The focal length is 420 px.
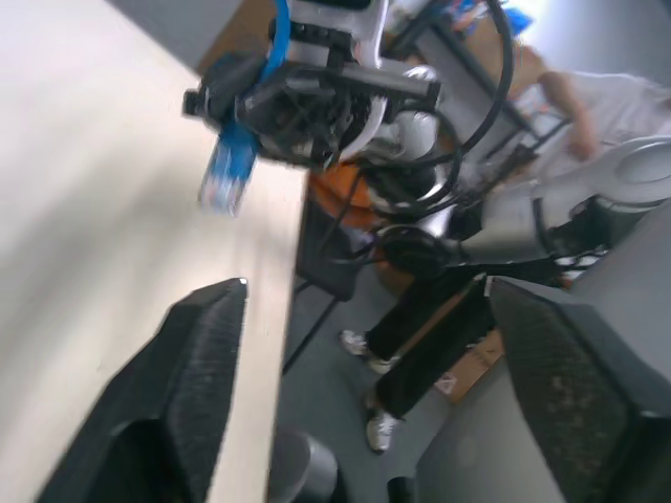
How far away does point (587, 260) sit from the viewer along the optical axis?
0.993 ft

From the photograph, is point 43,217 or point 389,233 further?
point 389,233

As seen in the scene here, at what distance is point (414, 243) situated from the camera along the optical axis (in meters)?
0.359

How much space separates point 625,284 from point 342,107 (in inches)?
7.73

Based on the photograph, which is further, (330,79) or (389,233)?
(389,233)

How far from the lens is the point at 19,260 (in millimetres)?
215

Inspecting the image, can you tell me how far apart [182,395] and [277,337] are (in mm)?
270

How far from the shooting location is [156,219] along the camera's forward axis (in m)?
0.311

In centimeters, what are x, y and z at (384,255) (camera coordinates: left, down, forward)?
(-4.4, 0.2, 37.5)

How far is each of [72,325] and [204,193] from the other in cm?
10.7

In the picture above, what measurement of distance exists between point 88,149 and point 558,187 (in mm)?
357

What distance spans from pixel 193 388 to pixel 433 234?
31.0 centimetres

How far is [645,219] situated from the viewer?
263mm

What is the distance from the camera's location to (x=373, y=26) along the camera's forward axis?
18.8 cm

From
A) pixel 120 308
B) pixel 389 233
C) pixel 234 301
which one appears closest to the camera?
pixel 234 301

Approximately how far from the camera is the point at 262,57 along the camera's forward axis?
0.599ft

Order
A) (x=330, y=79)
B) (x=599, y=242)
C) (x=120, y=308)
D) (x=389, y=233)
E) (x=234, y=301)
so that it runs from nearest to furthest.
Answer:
(x=234, y=301), (x=330, y=79), (x=120, y=308), (x=599, y=242), (x=389, y=233)

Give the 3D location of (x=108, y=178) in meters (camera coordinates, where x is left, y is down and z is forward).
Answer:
(0.167, -0.055, 0.302)

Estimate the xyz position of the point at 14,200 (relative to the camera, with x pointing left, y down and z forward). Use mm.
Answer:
(185, -30, 235)

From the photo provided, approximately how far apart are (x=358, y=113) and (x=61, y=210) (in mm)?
195

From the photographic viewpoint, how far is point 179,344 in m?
0.068

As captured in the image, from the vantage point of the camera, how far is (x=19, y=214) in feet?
0.761

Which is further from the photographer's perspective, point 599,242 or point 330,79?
point 599,242
